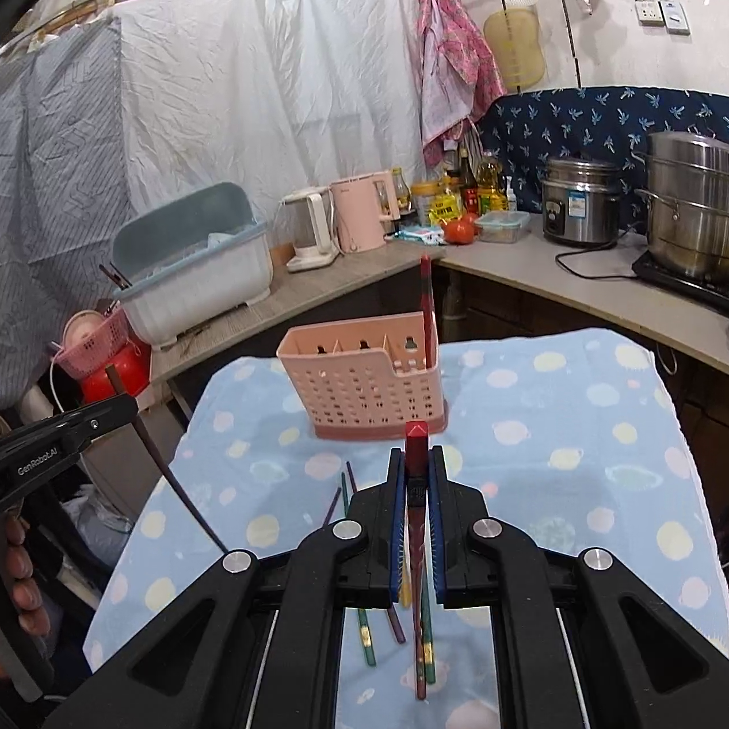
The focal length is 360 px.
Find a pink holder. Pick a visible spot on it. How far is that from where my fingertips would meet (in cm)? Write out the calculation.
Where the fingertips would meet: pixel (420, 471), depth ≈ 12.9 cm
Pink holder: pixel (359, 376), depth ≈ 40.2 cm
Forward = object depth − fingertip depth = 40.2 − 12.9 = 27.3 cm
Right of the fingertips ≈ -6.7 cm
Down from the fingertips ≈ -3.2 cm
Straight-line distance = √(forward² + right² + down²) = √(27.3² + (-6.7)² + (-3.2)²) = 28.3 cm
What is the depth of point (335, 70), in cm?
85.6
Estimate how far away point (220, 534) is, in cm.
36.5
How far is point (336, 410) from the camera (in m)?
0.448
